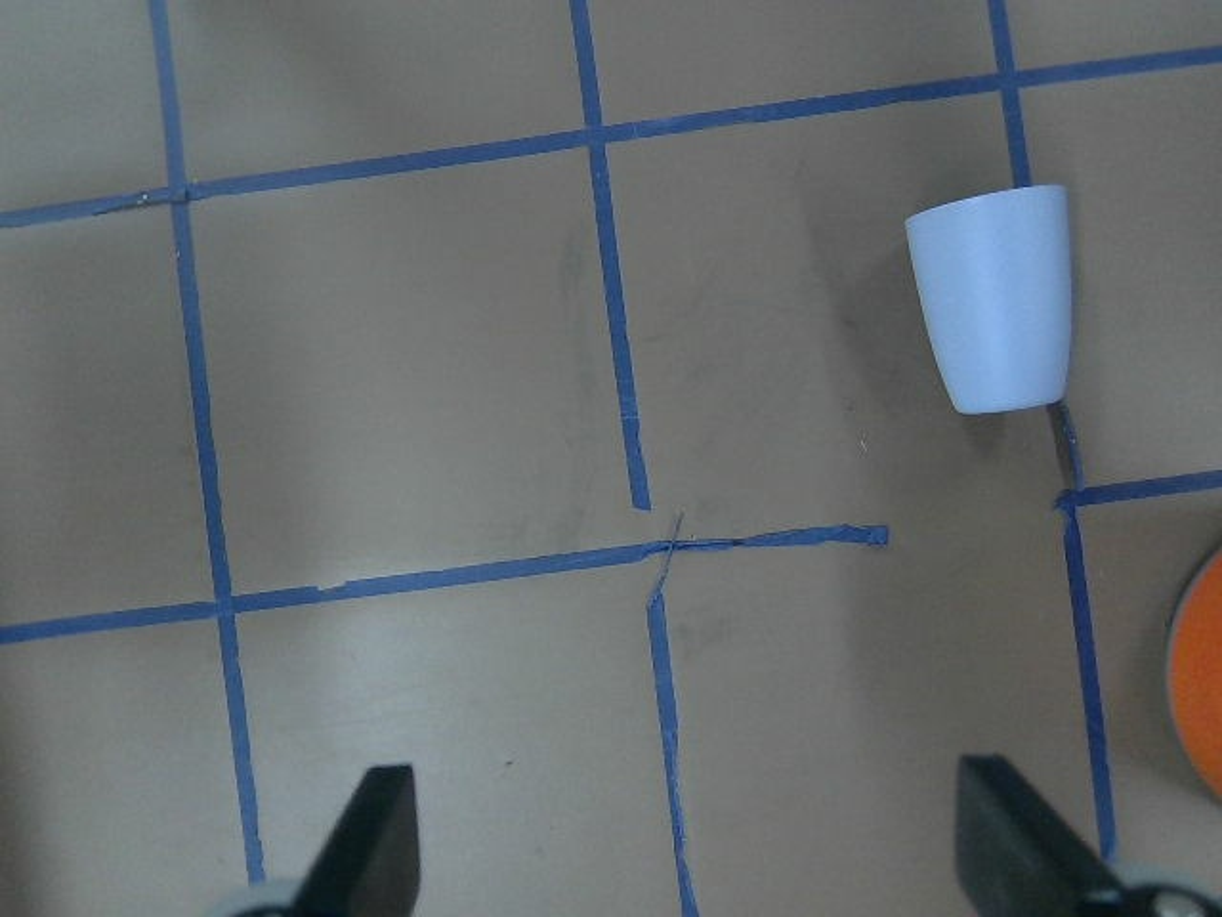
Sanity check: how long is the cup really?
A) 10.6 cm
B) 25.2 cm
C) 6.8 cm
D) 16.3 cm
A)
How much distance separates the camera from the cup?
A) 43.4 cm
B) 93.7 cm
A)
